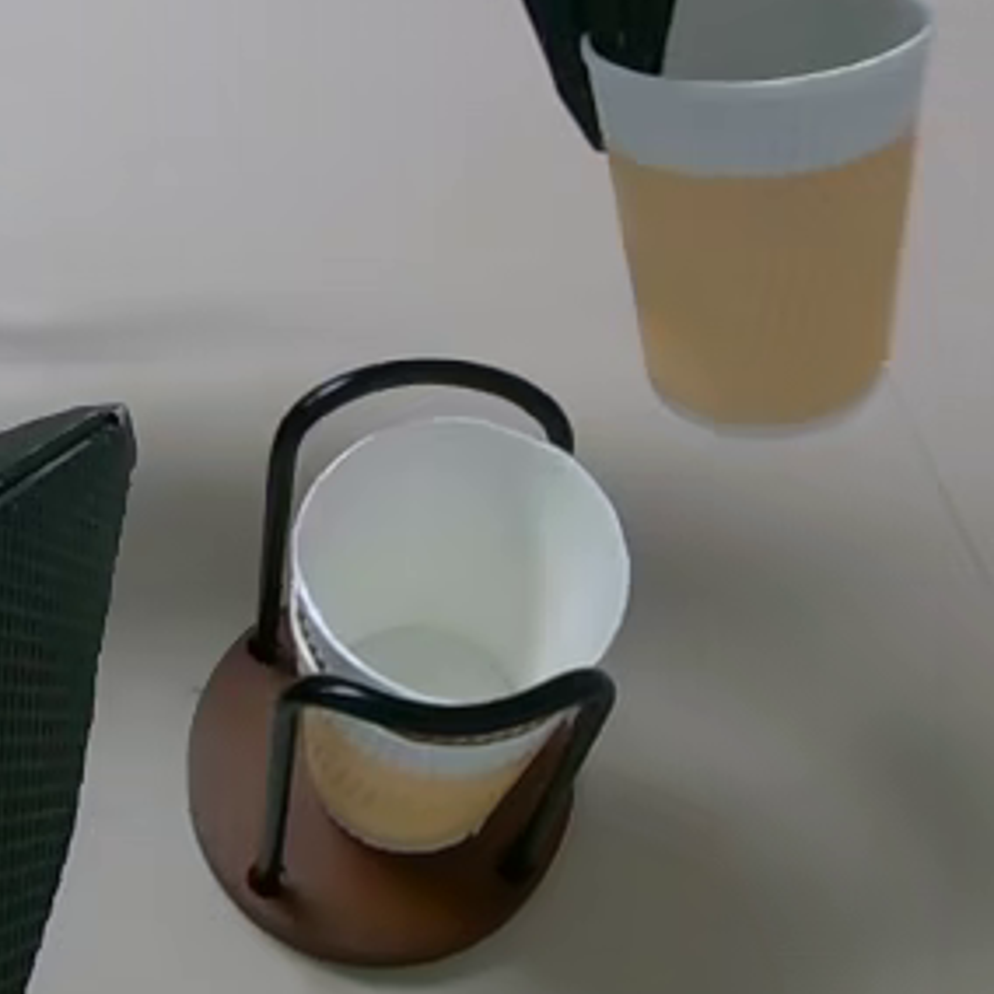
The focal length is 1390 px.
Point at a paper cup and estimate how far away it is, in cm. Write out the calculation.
Pixel: (764, 194)
Endpoints: (609, 175), (904, 215)
Apparent size = sqrt((904 - 609)^2 + (215 - 175)^2) = 298 px
Real size: about 6.2 cm
Depth = focal length * real size / apparent size = 1390 * 6.2 / 298 = 28.9 cm
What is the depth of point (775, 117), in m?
0.261
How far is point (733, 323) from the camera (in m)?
0.297
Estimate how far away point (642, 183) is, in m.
0.285
